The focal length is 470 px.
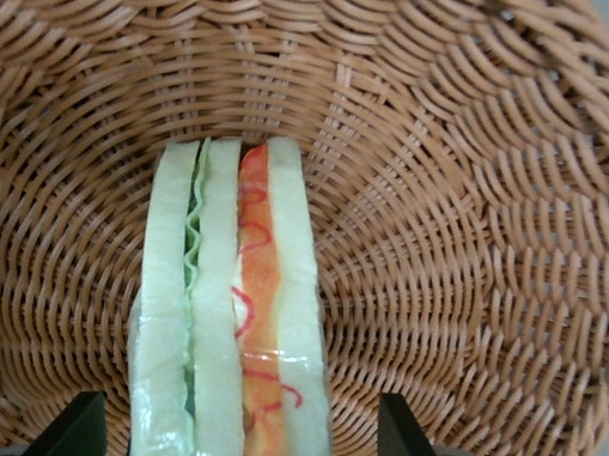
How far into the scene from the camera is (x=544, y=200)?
6.66 inches

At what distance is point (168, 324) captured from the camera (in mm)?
121

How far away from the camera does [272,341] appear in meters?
0.12

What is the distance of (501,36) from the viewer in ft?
0.45

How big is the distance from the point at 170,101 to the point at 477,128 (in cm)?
10.9

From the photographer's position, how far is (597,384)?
176 millimetres

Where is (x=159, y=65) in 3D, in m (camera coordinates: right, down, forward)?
(-0.050, -0.056, 0.159)

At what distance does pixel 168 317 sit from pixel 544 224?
0.447ft

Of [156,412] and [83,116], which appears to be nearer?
[156,412]

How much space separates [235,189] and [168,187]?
0.02 meters

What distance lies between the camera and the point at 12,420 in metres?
0.19

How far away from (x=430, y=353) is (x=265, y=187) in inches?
4.48

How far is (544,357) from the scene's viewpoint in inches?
7.44

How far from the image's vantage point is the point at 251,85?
16.4 centimetres

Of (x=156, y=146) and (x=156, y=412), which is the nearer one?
(x=156, y=412)

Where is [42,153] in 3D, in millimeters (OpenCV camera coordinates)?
(-93, -26, 160)

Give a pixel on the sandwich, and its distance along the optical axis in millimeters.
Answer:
[229,353], 118 millimeters
